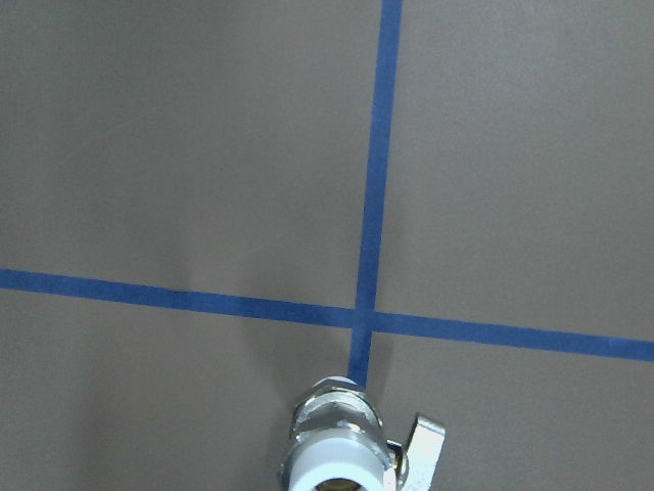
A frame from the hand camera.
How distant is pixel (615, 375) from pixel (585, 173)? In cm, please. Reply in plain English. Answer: Measured in 3D, the distance from pixel (585, 173) to pixel (615, 375) is 10.4 centimetres.
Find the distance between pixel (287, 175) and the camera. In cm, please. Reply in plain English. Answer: Along the camera's viewing axis, pixel (287, 175) is 25.3 centimetres out.
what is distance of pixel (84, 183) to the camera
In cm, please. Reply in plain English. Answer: Pixel (84, 183) is at a depth of 25.4 centimetres.
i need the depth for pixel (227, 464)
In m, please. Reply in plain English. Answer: The range from the camera to pixel (227, 464) is 0.255 metres.
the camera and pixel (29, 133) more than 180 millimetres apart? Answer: yes
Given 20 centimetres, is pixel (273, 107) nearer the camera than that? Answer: no
